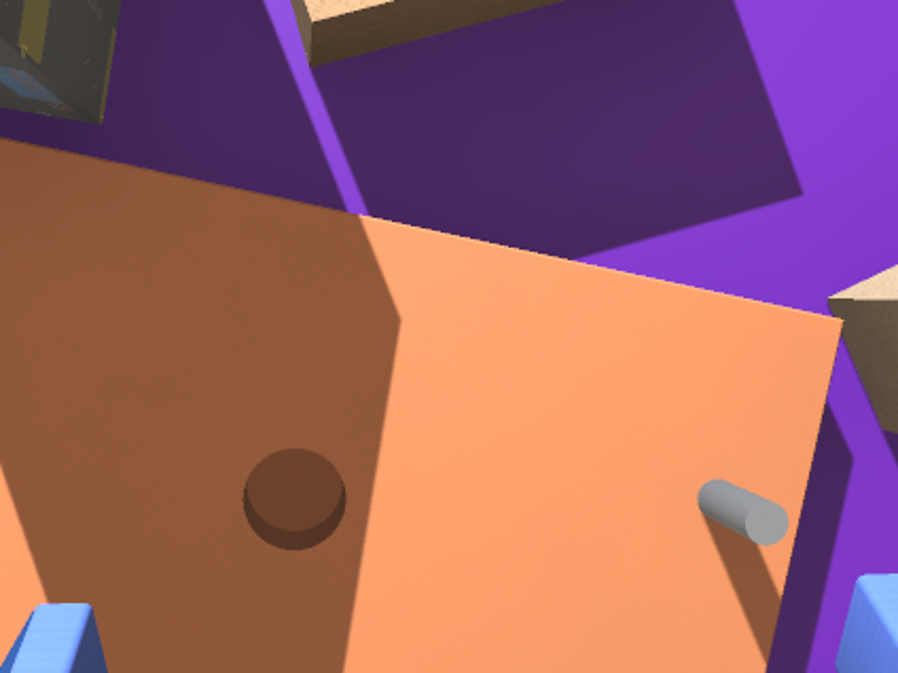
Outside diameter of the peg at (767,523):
0.8 centimetres
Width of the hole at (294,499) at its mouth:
2.0 centimetres
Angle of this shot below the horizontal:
81°
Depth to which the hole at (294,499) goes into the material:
1.6 centimetres
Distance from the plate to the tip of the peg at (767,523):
2.1 centimetres
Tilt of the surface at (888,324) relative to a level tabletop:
90°
